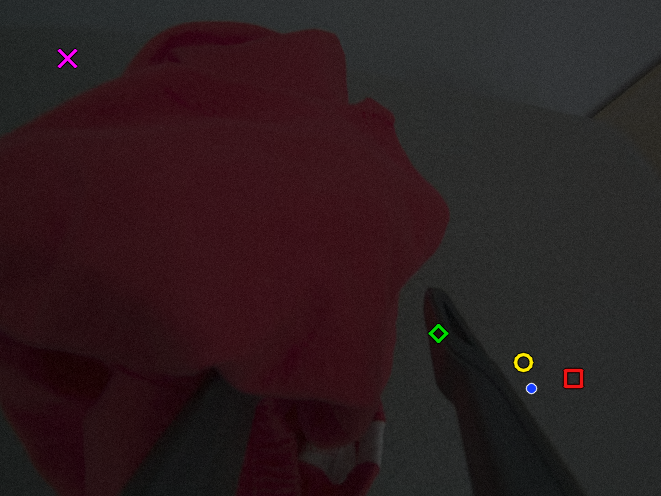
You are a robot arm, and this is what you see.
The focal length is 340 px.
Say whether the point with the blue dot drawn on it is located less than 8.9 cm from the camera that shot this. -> no
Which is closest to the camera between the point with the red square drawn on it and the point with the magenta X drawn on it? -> Looks like the point with the red square drawn on it.
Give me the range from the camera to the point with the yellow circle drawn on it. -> Roughly 20.9 cm.
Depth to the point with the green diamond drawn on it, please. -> That's 8.5 cm.
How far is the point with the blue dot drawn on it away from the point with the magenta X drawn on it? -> It comes to 38.8 cm.
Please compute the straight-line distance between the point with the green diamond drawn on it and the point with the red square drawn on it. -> 20.5 cm
